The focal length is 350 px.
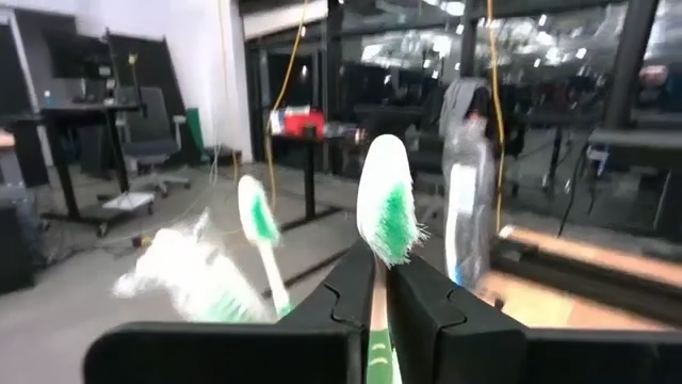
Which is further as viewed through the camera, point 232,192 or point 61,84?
point 232,192

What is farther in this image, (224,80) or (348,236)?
(224,80)

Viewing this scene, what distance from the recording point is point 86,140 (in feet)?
13.079

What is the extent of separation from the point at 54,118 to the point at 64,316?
5.010 feet

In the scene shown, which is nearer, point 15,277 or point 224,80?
point 15,277

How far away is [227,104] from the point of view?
16.267 feet

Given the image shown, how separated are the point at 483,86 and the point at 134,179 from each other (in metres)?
3.574

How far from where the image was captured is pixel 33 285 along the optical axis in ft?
6.427

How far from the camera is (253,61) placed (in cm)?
477.2

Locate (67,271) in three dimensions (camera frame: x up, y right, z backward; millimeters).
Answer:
(-469, -1707, -2103)

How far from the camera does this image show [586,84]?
8.978 ft

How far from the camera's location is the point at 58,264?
2.189 metres

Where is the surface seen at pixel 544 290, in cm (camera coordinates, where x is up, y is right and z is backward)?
(-11.3, 23.8, -40.8)

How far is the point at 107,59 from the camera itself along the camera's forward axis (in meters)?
2.671

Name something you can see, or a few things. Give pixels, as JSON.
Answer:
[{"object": "green-bristled toothbrush", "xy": [386, 213]}]

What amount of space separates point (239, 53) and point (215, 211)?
2734 mm

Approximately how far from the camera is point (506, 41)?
9.748 feet

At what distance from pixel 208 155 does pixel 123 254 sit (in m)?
2.900
